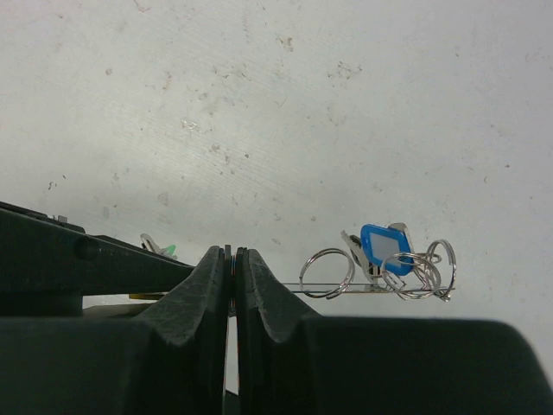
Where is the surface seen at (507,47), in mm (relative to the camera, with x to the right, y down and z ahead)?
(251, -175, 433)

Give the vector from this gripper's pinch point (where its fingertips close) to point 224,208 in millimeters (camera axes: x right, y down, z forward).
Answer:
(-36, -17, 231)

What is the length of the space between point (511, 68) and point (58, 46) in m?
0.484

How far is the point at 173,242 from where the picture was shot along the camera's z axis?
1.214 ft

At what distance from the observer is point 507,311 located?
419 millimetres

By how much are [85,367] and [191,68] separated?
391 millimetres

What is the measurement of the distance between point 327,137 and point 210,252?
0.970 ft

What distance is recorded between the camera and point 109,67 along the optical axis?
0.368 metres

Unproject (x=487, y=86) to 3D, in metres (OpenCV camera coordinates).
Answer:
(0.228, -0.131, 0.427)

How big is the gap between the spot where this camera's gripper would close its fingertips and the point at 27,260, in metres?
0.073

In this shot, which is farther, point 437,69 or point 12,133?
point 437,69

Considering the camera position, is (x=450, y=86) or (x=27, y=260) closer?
(x=27, y=260)

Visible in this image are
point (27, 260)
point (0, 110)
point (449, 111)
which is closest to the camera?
point (27, 260)

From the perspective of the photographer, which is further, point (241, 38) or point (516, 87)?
point (516, 87)

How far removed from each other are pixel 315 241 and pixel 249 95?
166mm

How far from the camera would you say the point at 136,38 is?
0.373 m

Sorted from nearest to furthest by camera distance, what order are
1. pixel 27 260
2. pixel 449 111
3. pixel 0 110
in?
pixel 27 260
pixel 0 110
pixel 449 111

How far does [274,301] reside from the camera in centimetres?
8.8

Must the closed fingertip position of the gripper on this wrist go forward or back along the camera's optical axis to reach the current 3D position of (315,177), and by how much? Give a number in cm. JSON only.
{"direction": "forward", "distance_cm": 24.6}

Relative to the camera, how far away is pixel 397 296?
397mm

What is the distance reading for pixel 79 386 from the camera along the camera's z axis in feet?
0.093

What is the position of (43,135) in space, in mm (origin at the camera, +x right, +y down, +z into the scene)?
(-235, -73, 355)

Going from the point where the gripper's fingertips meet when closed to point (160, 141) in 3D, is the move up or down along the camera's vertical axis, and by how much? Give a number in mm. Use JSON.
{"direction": "up", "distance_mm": 85}

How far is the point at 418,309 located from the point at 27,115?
44.8 cm

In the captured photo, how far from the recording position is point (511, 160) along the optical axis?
427 mm

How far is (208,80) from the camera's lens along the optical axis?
38.3cm

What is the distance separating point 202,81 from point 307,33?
123 millimetres
